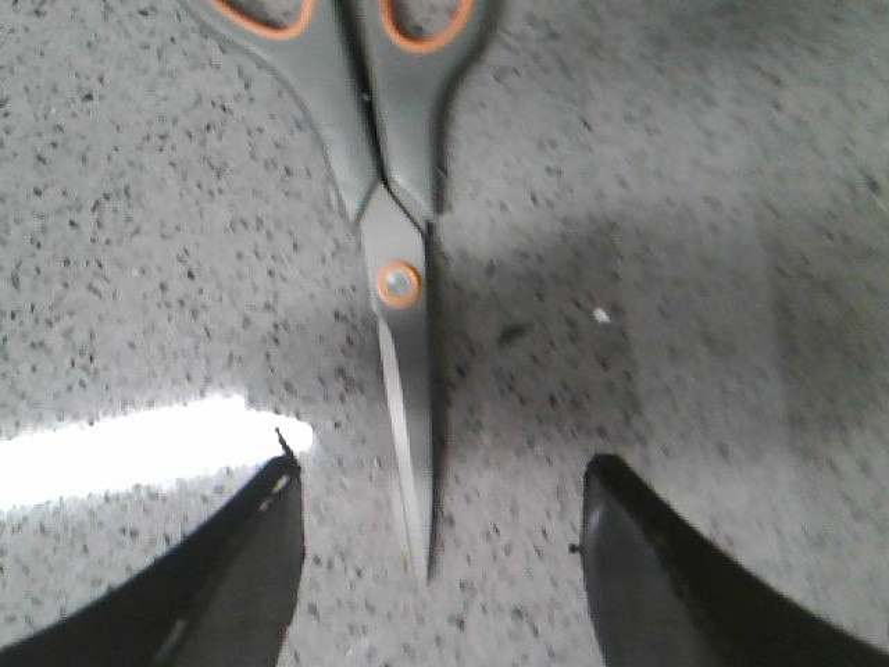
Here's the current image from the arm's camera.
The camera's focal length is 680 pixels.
In the photo, the scissors at column 396, row 209 is found to the left of the gripper.
Relative to where the jaws point in the wrist view, the scissors at column 396, row 209 is 4 centimeters up.
